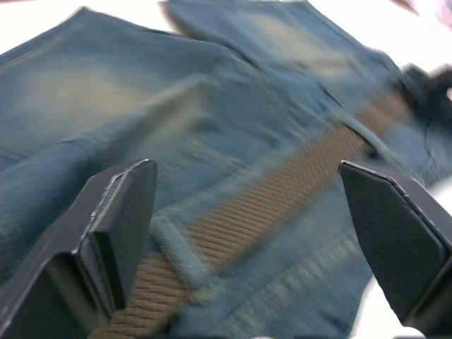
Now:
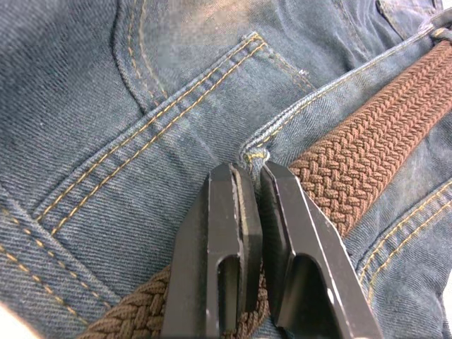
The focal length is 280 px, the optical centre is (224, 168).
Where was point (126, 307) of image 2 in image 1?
out of view
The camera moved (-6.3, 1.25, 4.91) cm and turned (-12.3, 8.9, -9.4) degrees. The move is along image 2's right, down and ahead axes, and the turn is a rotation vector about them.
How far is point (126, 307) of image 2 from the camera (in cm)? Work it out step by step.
Same point in image 1: out of view, so can't triangulate
Depth: about 6.6 cm
